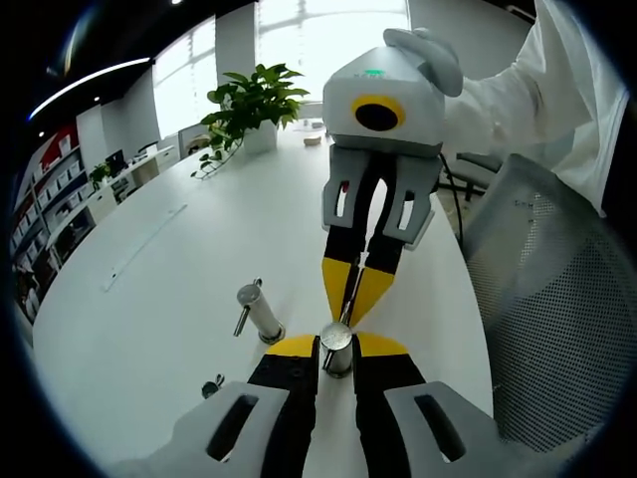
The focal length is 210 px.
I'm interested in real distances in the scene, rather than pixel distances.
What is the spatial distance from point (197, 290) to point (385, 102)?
0.904 feet

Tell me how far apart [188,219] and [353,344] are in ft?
1.382

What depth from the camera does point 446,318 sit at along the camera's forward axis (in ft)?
0.612

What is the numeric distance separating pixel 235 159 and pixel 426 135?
0.767m

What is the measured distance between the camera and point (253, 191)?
1.436ft

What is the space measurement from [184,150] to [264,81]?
1408 mm

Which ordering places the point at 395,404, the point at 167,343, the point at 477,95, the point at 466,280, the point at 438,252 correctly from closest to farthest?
the point at 395,404, the point at 477,95, the point at 167,343, the point at 466,280, the point at 438,252

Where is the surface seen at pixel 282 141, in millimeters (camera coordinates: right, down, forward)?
(-229, -461, 859)

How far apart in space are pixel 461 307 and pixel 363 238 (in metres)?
0.147

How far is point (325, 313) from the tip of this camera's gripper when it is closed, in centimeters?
8.9

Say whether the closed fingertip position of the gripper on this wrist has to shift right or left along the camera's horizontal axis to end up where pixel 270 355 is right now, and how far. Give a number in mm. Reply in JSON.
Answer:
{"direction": "left", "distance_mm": 32}

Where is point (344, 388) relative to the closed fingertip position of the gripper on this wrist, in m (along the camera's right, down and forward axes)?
(0.007, 0.060, 0.028)

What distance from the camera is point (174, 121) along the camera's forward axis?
237.1cm

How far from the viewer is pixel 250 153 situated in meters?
0.727

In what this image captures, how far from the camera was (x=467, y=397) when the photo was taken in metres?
0.118

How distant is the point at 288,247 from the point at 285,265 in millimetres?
34

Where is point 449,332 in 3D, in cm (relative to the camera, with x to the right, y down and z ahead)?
(11.6, 8.8, 17.4)

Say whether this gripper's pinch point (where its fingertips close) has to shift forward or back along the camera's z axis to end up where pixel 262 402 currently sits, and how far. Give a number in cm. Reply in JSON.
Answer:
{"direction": "back", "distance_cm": 6.5}

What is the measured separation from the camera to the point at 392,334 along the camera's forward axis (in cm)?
18.1

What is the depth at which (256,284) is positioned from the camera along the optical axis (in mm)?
151

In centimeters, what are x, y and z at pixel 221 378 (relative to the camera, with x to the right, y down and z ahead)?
(-6.9, 8.4, 9.8)

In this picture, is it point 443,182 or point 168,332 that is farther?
point 443,182

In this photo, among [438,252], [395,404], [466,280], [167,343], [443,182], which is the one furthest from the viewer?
[443,182]

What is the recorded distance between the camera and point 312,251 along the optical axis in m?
0.276

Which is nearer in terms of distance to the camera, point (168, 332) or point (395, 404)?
point (395, 404)

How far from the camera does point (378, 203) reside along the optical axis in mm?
368
